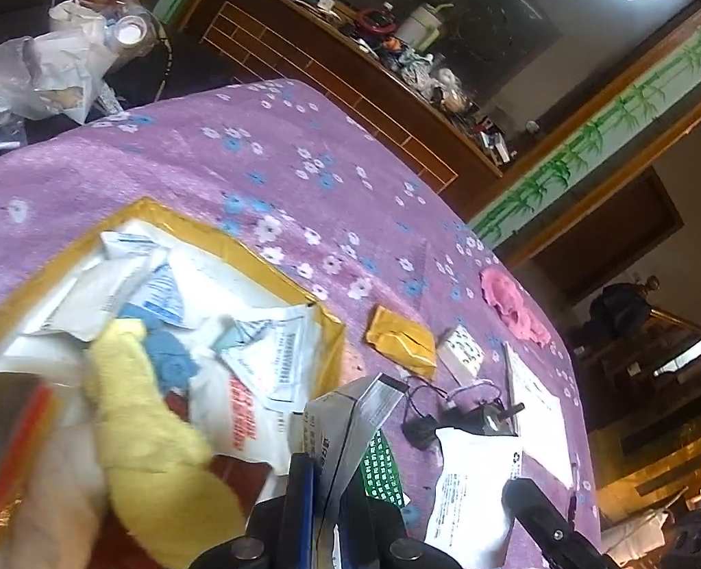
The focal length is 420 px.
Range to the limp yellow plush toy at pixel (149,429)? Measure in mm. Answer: I'd say 144 mm.
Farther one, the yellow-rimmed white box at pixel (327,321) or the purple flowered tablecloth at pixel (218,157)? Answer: The purple flowered tablecloth, it's more distant.
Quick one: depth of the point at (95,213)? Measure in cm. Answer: About 27.7 cm.
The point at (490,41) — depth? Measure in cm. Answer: Roughly 123.6 cm.
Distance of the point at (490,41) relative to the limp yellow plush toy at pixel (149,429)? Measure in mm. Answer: I get 1536 mm.
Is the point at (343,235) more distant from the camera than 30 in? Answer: no
